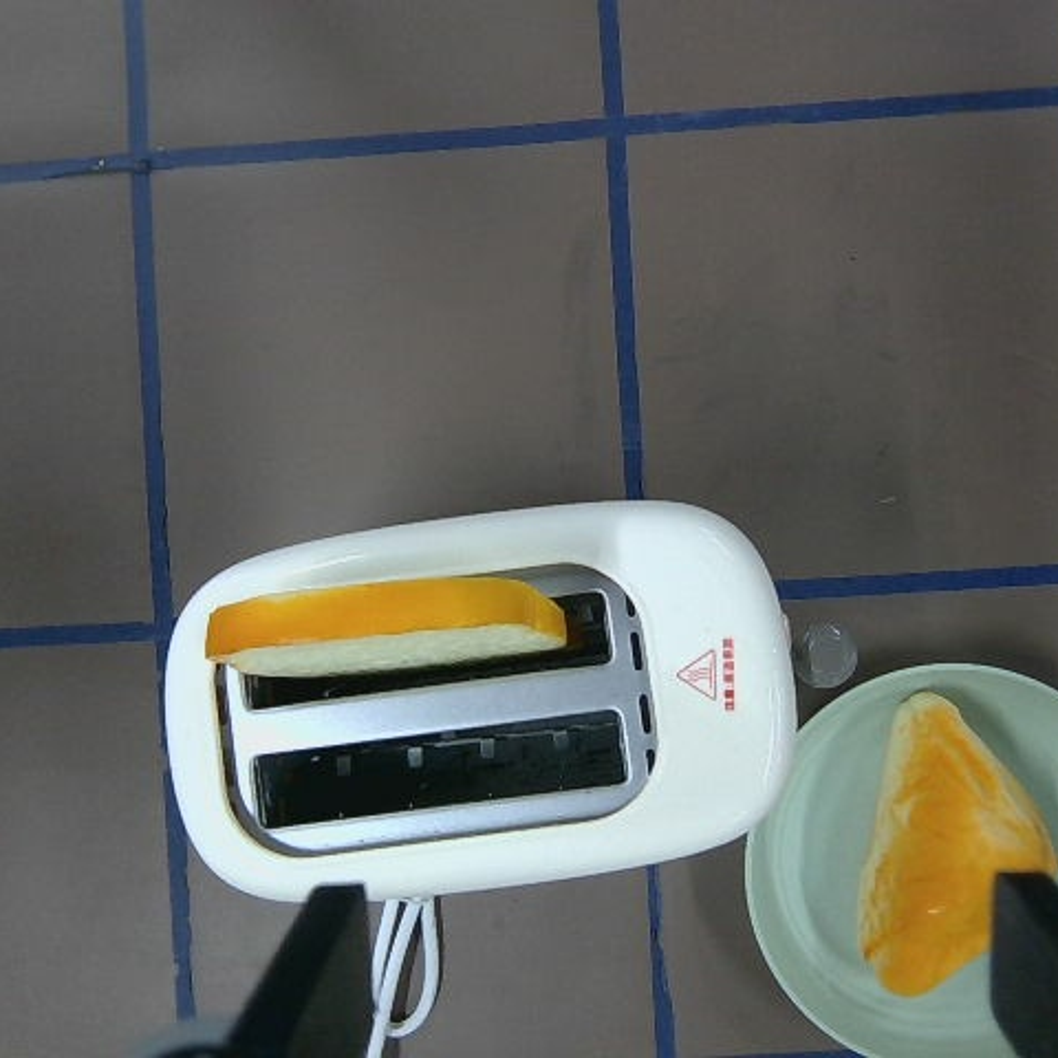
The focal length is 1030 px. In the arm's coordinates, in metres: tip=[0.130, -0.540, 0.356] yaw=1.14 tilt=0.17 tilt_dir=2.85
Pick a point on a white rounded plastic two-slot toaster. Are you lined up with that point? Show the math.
White rounded plastic two-slot toaster: at (629, 748)
Where the gripper would land: (648, 726)
Gap right in the picture: about -0.007 m
Gap up in the picture: about -0.007 m
Picture right, in the arm's axes = (cos(yaw), sin(yaw)) = (cos(1.14), sin(1.14)) = (0.418, 0.909)
Picture up, in the arm's axes = (-sin(yaw), cos(yaw)) = (-0.909, 0.418)
Move = gap right * picture right + gap up * picture up = -0.007 * (0.418, 0.909) + (-0.007) * (-0.909, 0.418) = (0.003, -0.009) m
New position = tip + move = (0.130, -0.540) + (0.003, -0.009) = (0.133, -0.549) m
Distance to move = sqrt(0.003^2 + (-0.009)^2) = 0.009 m
Lined up (within 0.02 m)? 0.009 < 0.02, so yes
